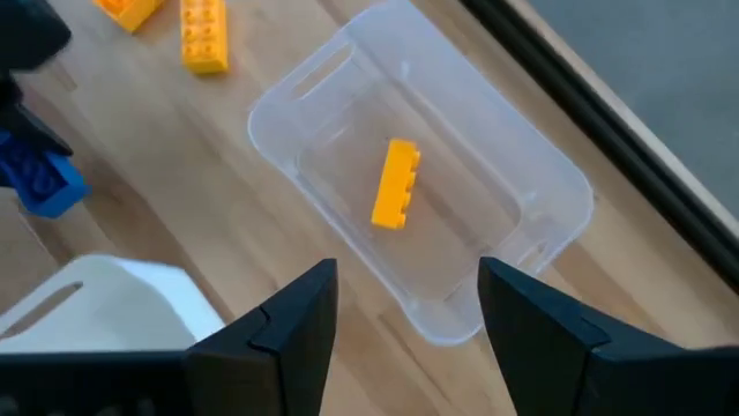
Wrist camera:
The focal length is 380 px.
how far till the fingertips are even with the yellow-orange block seen at (404, 156) -> About 0.181 metres.
